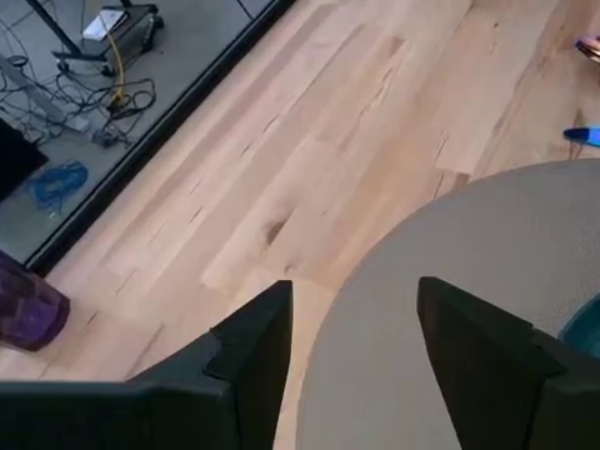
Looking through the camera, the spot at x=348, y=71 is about 46.7 cm away.
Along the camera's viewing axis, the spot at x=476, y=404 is 7.4 cm out.
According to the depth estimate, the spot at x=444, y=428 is 23.5 cm from the camera.
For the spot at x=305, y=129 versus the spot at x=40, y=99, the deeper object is the spot at x=40, y=99.
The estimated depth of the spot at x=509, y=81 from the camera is 37.3 cm.
